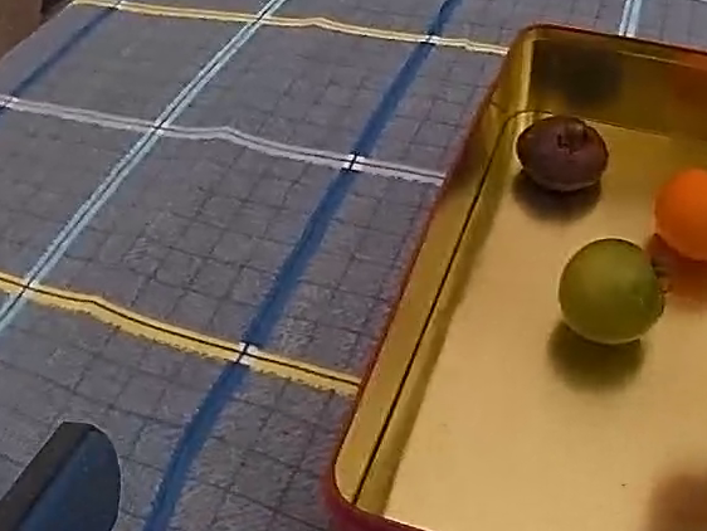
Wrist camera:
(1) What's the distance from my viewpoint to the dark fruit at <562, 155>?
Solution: 31.1 centimetres
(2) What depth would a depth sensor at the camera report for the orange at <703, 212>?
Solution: 27.5 centimetres
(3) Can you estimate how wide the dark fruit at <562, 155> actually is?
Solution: 3.8 centimetres
